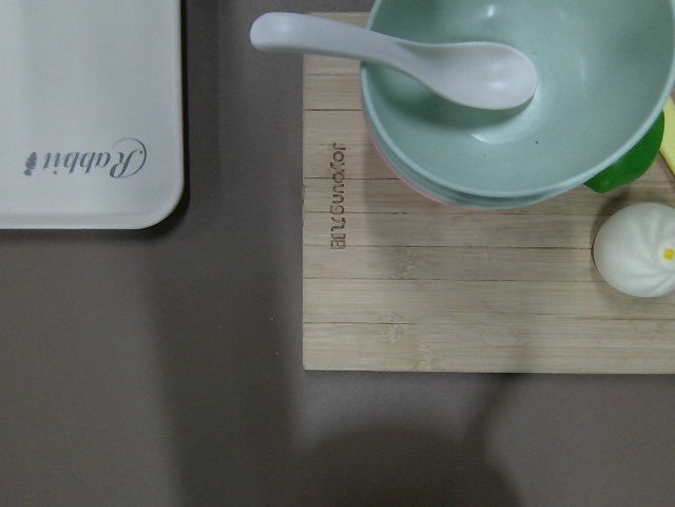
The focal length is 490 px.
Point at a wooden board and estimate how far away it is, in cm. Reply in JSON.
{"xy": [423, 306], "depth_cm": 33.3}
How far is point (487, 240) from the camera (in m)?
0.329
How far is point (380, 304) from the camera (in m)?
0.334
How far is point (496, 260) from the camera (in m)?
0.330
